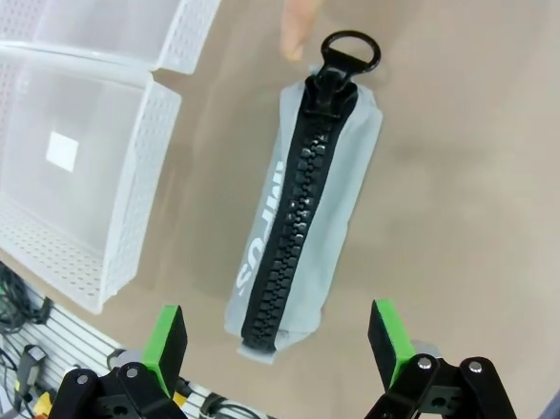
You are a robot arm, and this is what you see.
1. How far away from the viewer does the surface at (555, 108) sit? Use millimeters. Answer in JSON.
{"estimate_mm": 239}
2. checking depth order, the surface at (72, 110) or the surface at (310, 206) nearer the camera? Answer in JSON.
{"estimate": "surface at (310, 206)"}
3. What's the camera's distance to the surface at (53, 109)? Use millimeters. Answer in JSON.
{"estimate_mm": 334}
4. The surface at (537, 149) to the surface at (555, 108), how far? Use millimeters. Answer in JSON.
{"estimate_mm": 48}
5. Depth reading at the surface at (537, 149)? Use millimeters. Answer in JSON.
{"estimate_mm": 249}
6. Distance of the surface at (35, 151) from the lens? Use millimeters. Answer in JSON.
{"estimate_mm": 348}
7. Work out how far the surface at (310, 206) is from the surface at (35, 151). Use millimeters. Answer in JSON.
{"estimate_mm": 355}
